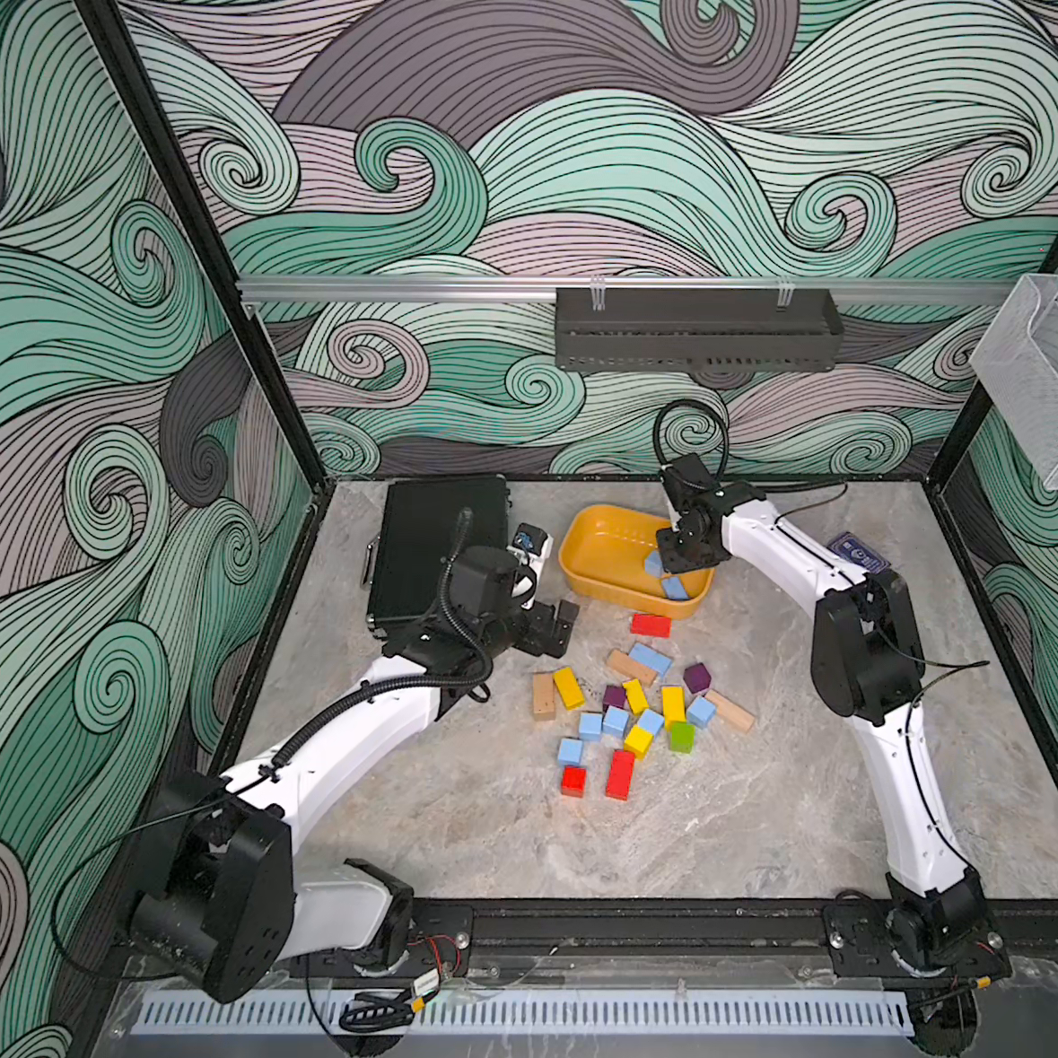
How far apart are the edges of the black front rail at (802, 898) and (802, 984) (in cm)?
8.6
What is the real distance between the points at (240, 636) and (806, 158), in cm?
106.9
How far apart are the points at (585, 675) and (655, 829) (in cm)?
23.7
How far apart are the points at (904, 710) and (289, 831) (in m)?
0.541
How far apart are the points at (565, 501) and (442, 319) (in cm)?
37.9
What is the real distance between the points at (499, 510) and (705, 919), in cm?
68.5
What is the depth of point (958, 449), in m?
1.203
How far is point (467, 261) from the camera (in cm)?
95.1
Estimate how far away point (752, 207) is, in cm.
90.1
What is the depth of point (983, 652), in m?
0.998
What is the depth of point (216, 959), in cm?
40.5
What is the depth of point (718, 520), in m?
0.761
